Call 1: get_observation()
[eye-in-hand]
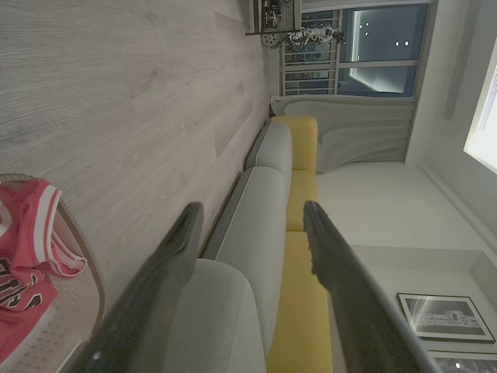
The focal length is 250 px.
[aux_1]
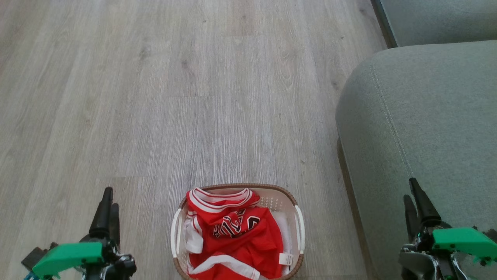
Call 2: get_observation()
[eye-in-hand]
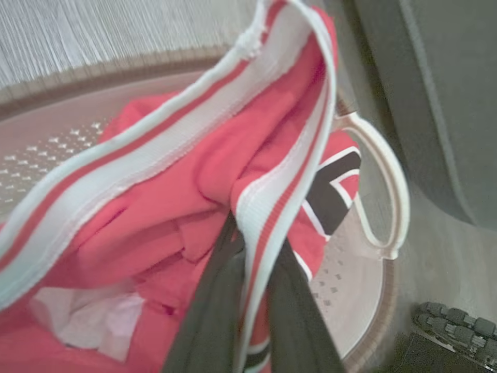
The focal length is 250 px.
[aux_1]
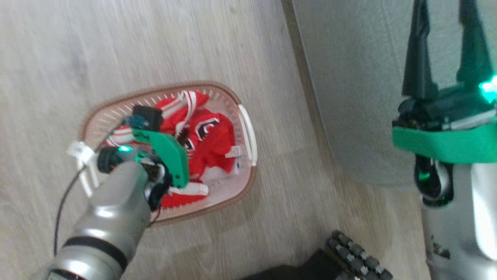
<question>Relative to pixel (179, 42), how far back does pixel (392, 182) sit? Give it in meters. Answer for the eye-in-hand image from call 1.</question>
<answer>2.36m</answer>
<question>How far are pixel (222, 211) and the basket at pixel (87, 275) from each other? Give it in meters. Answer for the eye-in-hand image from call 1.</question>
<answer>1.13m</answer>
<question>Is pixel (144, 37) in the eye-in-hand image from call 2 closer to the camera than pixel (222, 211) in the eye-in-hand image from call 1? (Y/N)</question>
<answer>Y</answer>
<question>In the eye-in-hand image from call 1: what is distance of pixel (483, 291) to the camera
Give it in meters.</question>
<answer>2.16m</answer>
